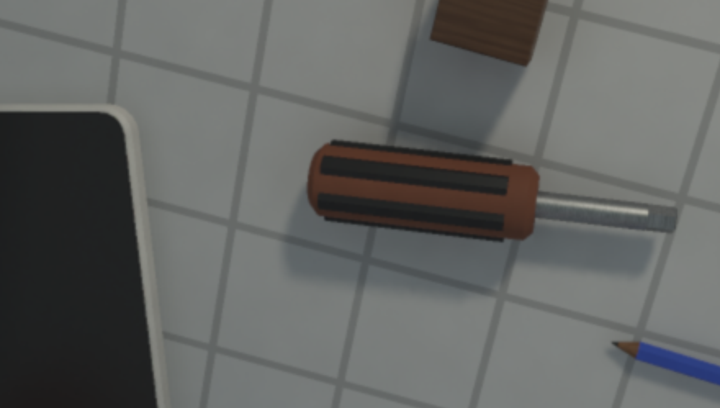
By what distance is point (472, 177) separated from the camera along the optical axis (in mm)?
279

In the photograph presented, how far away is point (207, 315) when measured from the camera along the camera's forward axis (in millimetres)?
346

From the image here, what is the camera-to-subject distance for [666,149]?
28.4cm

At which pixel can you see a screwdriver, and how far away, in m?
(455,194), 0.280 m

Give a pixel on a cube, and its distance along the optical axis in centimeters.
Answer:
(493, 2), 25.6 centimeters

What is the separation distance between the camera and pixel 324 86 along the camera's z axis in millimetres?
310

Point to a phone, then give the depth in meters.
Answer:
[66, 284], 0.349 meters

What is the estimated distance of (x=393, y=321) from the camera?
0.327m

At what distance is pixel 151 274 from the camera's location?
1.123 ft

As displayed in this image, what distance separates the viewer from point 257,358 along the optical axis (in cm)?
34.5

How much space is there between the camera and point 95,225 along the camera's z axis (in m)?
0.339
